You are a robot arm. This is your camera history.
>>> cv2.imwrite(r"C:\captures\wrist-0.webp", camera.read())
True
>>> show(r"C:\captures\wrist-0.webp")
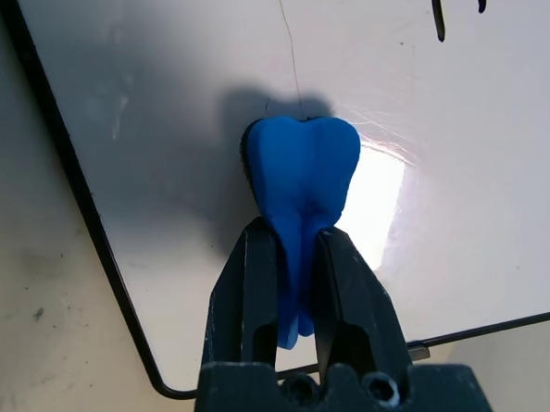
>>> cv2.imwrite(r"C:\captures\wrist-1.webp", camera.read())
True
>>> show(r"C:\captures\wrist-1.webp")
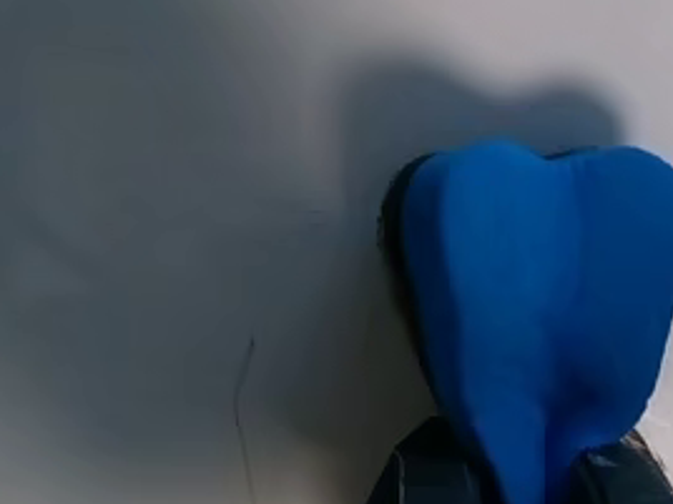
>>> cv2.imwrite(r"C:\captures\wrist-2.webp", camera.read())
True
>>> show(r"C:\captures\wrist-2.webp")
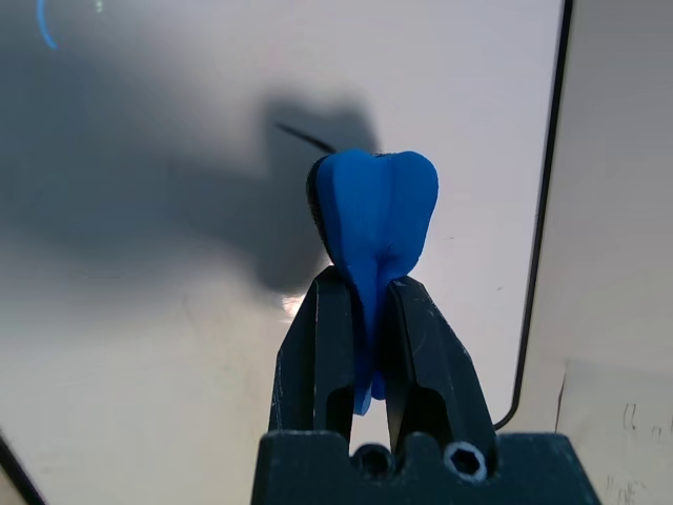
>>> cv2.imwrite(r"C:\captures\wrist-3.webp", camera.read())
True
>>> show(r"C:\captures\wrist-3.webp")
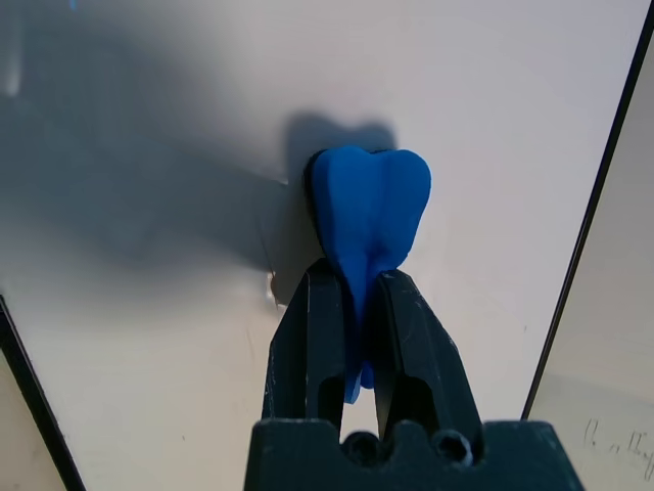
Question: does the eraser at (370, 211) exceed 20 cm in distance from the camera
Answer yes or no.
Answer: No

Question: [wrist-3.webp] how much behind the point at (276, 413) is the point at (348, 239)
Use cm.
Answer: Roughly 4.0 cm

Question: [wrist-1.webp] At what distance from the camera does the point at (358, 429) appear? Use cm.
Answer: Roughly 13.2 cm

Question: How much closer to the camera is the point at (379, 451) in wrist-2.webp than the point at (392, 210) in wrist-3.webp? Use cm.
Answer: 5.0 cm

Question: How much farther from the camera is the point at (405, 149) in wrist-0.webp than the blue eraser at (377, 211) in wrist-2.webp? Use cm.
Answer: 3.1 cm

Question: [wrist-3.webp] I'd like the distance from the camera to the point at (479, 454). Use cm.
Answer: Roughly 6.1 cm

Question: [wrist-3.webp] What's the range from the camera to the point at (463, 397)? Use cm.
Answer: Roughly 7.4 cm

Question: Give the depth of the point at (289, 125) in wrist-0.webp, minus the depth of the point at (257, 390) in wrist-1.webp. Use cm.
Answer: -2.1 cm

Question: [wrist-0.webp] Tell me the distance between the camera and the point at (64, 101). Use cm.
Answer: Roughly 10.5 cm

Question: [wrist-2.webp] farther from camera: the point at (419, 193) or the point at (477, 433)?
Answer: The point at (419, 193)

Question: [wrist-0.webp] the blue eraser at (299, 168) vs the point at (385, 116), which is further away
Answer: The point at (385, 116)

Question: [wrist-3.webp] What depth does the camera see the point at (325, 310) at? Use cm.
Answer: Roughly 9.3 cm

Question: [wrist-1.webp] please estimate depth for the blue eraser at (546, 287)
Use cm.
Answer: Roughly 10.9 cm

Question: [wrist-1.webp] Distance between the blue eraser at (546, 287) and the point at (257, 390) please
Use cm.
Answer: Roughly 4.1 cm

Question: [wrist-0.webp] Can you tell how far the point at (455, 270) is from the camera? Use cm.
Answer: Roughly 16.8 cm

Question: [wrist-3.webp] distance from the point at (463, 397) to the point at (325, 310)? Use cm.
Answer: Roughly 3.4 cm

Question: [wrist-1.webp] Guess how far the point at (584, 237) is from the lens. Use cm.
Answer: Roughly 11.1 cm

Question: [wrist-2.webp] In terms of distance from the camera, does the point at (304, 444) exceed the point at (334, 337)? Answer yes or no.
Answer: No

